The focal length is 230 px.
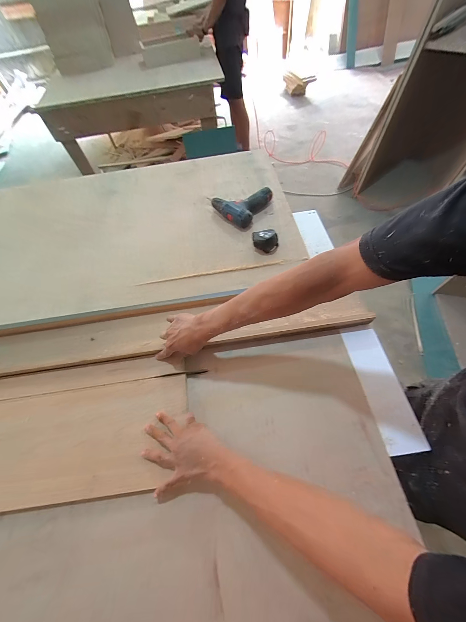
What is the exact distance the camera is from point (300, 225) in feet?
2.519

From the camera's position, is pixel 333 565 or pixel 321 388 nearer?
pixel 333 565

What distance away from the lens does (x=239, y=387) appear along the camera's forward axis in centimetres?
53.6

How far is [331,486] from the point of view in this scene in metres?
0.434

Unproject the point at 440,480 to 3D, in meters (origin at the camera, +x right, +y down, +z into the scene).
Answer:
(0.377, 0.307, 0.417)

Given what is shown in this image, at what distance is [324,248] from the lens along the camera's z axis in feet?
2.345

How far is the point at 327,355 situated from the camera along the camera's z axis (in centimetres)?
55.1

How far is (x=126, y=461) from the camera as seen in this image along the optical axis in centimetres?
46.0

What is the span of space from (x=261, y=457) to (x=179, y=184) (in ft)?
3.054

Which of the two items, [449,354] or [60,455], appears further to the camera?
[449,354]

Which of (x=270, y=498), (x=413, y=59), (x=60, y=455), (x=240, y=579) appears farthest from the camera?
(x=413, y=59)

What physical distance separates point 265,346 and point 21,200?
1111 mm

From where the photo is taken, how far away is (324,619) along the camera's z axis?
362mm

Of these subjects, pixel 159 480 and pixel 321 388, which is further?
pixel 321 388

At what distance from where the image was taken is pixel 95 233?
804mm

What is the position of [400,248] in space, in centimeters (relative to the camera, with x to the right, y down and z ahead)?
(19.0, -7.1, 25.9)

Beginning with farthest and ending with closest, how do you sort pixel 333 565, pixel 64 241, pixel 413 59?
pixel 413 59
pixel 64 241
pixel 333 565

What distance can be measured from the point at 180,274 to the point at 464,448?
73.5 cm

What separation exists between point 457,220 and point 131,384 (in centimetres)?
61.0

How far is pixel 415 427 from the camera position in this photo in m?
0.473

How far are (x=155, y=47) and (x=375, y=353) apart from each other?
2.466 m

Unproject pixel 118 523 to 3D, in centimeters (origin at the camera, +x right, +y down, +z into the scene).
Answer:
(-21.1, 39.2, 42.3)

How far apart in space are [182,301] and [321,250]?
459 mm
